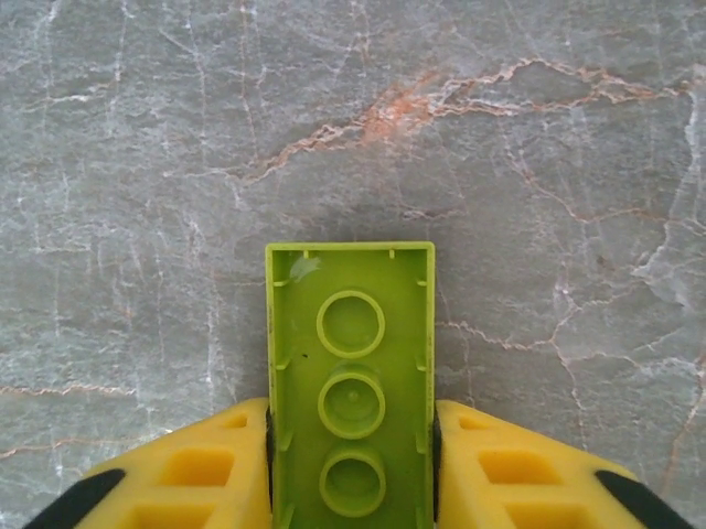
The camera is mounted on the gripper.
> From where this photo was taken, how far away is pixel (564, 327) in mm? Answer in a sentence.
From where the picture was taken, pixel (564, 327) is about 93 mm away.
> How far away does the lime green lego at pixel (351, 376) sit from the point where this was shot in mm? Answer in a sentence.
The lime green lego at pixel (351, 376) appears at a camera distance of 83 mm.
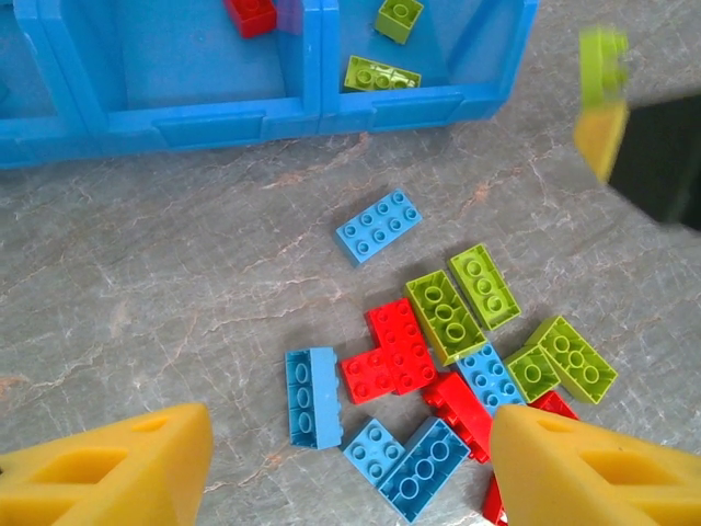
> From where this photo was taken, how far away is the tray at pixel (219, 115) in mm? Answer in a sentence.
From where the picture was taken, the tray at pixel (219, 115) is about 291 mm away.
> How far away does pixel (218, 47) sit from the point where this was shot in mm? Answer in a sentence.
Pixel (218, 47) appears at a camera distance of 362 mm.
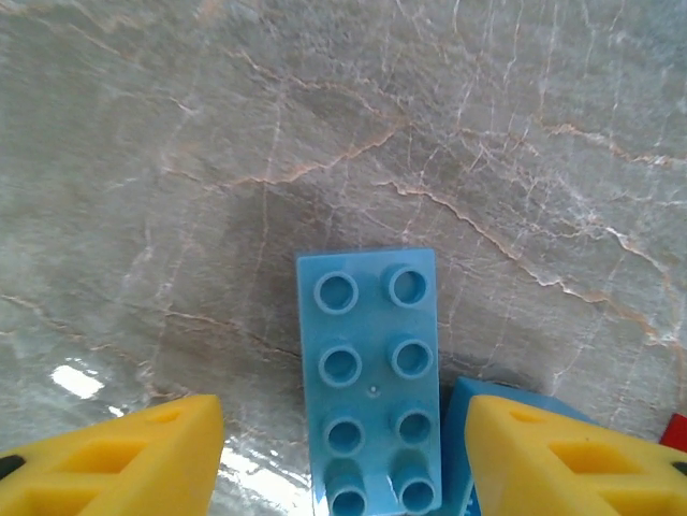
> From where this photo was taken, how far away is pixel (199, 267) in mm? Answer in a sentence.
From where the picture was taken, pixel (199, 267) is about 108 mm away.
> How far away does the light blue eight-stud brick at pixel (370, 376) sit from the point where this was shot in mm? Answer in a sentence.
The light blue eight-stud brick at pixel (370, 376) appears at a camera distance of 95 mm.
